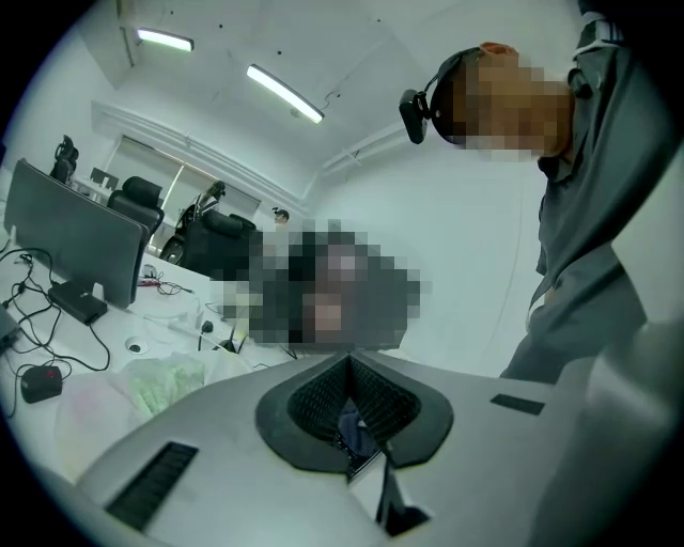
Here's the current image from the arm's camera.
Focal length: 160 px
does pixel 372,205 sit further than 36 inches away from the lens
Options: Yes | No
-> Yes
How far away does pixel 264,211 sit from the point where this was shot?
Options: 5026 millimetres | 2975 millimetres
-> 2975 millimetres
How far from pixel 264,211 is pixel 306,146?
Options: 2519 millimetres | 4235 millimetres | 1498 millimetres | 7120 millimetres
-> 1498 millimetres
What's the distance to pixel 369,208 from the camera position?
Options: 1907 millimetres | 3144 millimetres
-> 1907 millimetres
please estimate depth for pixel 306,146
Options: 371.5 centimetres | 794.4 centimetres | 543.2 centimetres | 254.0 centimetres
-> 254.0 centimetres
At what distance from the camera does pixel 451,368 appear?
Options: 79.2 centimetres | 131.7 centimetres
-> 79.2 centimetres
